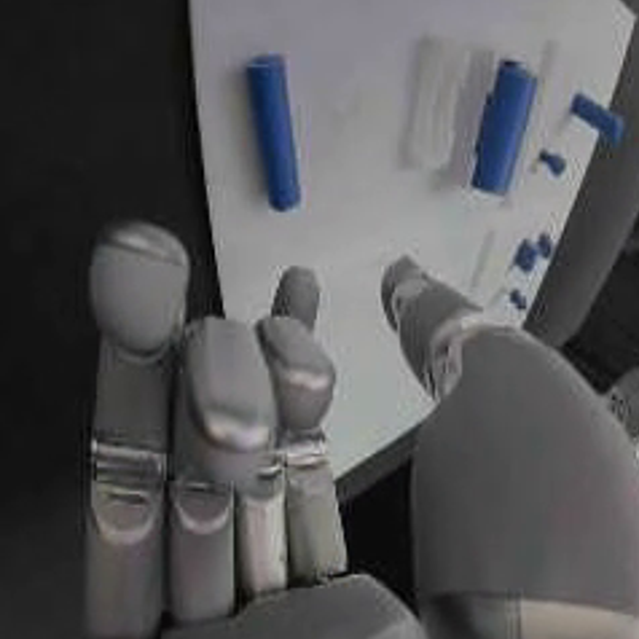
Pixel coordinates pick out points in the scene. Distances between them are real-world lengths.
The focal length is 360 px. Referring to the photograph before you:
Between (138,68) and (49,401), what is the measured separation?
13.0 centimetres

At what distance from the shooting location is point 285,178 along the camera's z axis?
14.6 cm

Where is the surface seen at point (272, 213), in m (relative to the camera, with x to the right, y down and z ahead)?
(-0.022, -0.040, 0.170)

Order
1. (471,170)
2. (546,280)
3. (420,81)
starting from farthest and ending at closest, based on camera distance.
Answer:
(546,280) > (471,170) > (420,81)

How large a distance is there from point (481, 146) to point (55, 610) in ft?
1.41

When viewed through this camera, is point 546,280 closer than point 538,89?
No

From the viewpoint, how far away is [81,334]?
147 mm

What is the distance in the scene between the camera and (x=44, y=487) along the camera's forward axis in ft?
0.56

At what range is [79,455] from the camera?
0.574 feet

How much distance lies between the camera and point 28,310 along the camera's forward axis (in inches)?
5.04

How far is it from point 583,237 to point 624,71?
0.22 meters

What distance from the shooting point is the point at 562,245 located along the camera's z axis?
40.3 centimetres

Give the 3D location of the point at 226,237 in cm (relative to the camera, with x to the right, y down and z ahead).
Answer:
(-4.2, -3.0, 16.2)

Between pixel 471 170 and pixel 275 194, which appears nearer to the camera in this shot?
pixel 275 194

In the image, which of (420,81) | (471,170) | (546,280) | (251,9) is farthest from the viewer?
(546,280)

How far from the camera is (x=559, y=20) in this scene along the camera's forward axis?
189 mm

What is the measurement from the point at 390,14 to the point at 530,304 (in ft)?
1.30

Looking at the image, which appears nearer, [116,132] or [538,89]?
[116,132]

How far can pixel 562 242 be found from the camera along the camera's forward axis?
1.302 feet

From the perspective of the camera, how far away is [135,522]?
0.07 metres

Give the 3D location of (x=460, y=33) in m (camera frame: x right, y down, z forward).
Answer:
(0.072, -0.125, 0.165)

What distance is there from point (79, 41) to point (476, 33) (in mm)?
187

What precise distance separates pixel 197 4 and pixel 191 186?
0.06 meters
